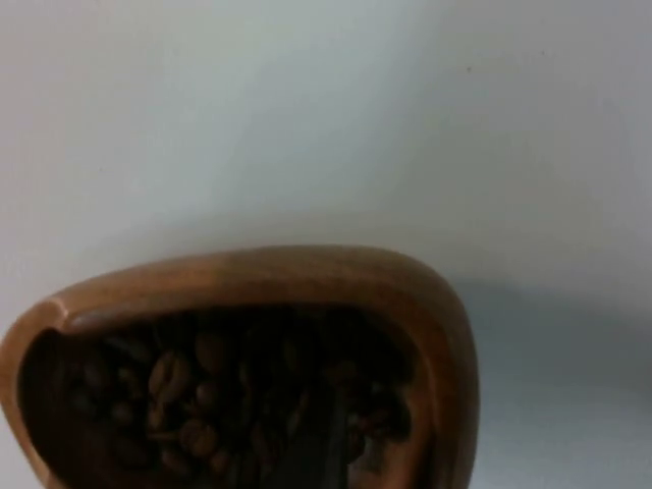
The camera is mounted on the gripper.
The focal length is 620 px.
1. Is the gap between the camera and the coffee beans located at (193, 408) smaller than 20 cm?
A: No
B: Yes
B: Yes
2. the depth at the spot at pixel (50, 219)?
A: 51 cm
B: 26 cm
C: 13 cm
C: 13 cm
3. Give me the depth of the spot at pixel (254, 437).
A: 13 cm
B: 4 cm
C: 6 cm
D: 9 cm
A: 13 cm
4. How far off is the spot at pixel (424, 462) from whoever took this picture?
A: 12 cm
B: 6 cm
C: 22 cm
A: 12 cm
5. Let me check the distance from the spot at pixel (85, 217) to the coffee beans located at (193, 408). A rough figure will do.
5 cm
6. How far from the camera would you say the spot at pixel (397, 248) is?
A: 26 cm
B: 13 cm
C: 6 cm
B: 13 cm
